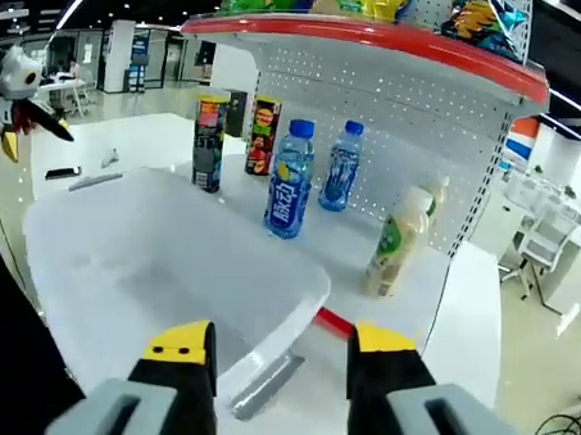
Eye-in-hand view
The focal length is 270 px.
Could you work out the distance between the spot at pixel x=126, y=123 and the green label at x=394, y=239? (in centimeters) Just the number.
182.5
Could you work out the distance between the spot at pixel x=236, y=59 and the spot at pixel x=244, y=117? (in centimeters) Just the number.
81.0
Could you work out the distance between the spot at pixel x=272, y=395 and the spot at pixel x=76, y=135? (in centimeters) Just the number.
167.2
